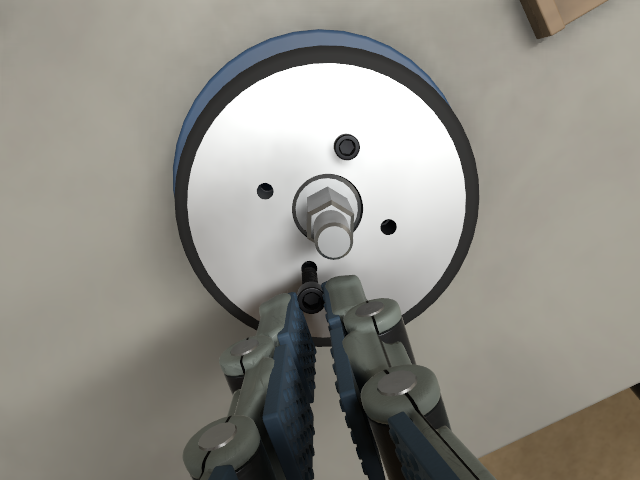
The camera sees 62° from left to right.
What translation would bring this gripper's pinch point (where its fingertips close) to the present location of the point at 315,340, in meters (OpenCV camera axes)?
(-0.002, 0.012, 0.064)

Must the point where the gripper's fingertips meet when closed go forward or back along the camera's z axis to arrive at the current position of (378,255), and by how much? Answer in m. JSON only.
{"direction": "forward", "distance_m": 0.052}

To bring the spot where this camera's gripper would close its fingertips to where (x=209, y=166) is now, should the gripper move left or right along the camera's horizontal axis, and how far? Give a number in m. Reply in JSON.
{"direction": "left", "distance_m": 0.043}

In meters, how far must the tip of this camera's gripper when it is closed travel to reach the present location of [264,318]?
0.02

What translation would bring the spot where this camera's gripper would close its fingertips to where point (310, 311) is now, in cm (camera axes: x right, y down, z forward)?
(-0.3, -0.8, 1.4)

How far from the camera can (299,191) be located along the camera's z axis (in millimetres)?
211

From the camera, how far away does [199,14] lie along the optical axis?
262mm

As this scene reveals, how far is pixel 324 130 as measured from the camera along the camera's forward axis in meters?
0.21

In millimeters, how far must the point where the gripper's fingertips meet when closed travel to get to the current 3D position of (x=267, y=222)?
65

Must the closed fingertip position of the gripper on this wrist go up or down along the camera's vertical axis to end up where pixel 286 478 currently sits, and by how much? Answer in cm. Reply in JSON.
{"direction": "down", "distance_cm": 2.0}

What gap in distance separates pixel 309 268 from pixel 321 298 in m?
0.03

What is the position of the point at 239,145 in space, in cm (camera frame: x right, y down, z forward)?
(-3.1, -3.7, 20.6)

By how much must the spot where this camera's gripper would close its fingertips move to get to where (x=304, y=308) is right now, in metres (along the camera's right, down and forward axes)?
(-0.005, -0.009, 0.013)

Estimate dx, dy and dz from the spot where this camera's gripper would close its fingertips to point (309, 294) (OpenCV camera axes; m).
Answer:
(-0.004, -0.013, 0.016)

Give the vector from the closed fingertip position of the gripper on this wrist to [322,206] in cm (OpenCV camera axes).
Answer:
(0.1, -4.4, 1.4)

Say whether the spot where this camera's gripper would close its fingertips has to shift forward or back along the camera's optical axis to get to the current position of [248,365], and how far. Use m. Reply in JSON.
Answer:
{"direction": "back", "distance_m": 0.027}

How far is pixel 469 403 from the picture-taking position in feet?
1.06

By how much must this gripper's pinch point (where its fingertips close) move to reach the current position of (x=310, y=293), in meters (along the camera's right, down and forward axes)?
(-0.003, -0.014, 0.016)
